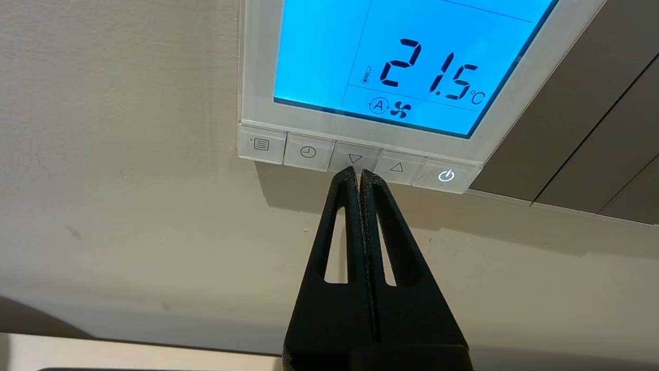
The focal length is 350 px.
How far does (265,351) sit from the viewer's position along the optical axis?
1.013 feet

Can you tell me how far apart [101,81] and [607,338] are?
14.75 inches

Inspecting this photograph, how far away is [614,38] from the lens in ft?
0.311

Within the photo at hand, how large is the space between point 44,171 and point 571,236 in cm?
25.8

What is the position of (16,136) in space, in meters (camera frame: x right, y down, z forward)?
(-0.127, -0.020, 0.139)

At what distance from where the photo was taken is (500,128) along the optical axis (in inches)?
4.38

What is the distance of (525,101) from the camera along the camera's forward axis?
0.341ft

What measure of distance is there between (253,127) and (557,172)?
0.111 metres

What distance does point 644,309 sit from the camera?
0.768 feet

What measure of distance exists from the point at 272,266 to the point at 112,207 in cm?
9.1

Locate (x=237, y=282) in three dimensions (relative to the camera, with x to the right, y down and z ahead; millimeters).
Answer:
(-59, 63, 221)

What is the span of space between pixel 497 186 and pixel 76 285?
264 millimetres

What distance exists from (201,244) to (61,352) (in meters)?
0.126

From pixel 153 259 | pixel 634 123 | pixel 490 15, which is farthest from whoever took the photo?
pixel 153 259

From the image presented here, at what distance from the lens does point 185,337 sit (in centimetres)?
29.0

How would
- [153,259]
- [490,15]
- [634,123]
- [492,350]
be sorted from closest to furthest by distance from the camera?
[490,15] < [634,123] < [153,259] < [492,350]

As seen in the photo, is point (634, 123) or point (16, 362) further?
point (16, 362)

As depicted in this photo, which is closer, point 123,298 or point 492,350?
point 123,298

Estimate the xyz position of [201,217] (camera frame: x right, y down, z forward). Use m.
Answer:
(-0.065, 0.016, 0.174)

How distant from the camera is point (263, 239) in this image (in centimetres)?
18.5

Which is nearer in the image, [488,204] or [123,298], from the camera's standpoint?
[488,204]

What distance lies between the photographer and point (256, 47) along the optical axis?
0.095 m

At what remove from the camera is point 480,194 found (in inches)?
5.84
